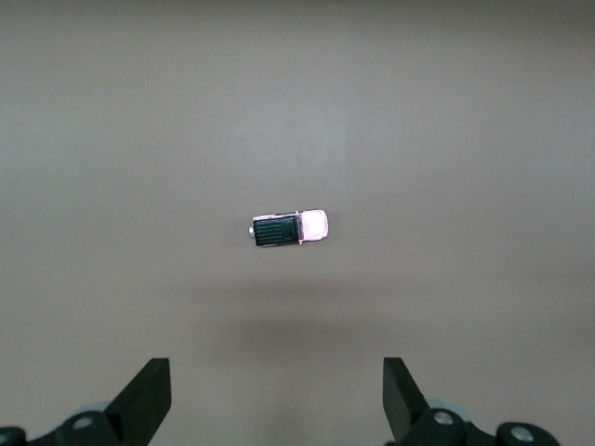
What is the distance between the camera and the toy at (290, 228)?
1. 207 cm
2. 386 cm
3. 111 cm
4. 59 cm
4.
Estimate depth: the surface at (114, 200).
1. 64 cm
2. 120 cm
1.
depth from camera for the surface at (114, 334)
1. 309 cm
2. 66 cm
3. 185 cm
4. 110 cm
2.
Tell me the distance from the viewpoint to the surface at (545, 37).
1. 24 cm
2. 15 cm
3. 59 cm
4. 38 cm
3.
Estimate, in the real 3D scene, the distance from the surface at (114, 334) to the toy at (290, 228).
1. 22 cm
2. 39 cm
2.
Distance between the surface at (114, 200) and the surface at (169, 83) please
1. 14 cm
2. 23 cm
2.
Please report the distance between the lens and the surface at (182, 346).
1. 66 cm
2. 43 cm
1.
